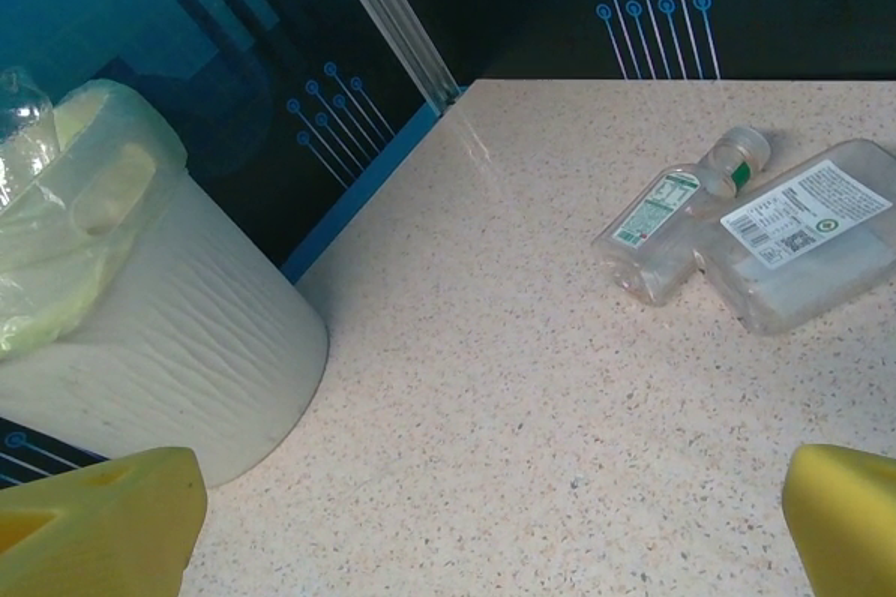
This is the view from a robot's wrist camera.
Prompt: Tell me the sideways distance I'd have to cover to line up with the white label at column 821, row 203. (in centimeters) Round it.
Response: right 22 cm

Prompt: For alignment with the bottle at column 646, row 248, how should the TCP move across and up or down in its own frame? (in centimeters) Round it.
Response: right 11 cm and down 11 cm

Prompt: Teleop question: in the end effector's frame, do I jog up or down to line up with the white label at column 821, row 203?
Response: down

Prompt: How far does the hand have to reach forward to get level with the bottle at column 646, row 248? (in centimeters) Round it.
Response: 31 cm

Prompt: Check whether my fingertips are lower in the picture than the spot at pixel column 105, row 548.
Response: no

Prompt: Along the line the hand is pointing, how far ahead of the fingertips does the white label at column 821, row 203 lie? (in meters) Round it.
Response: 0.29 m

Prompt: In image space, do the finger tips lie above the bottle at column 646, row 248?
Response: no

